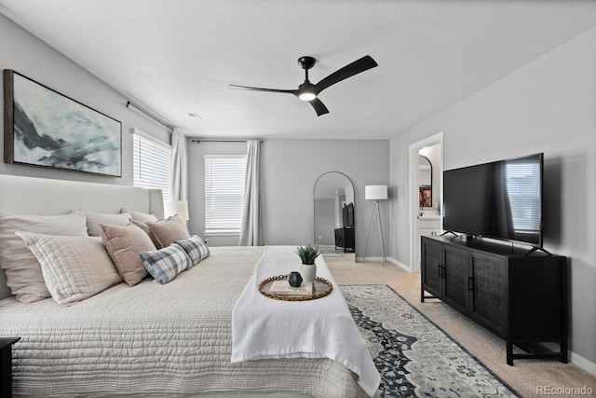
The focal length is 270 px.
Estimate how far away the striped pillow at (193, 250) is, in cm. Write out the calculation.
Edges: (177, 240), (196, 264)
True span ≈ 29.0 cm
Span in the image = √((196 − 177)² + (264 − 240)²) = 31 px
Depth = focal length × true span ÷ span in the image = 270 × 29.0 ÷ 31 = 252.6 cm
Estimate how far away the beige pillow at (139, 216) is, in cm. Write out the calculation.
Edges: (121, 212), (158, 220)
True span ≈ 39.4 cm
Span in the image = √((158 − 121)² + (220 − 212)²) = 38 px
Depth = focal length × true span ÷ span in the image = 270 × 39.4 ÷ 38 = 279.9 cm
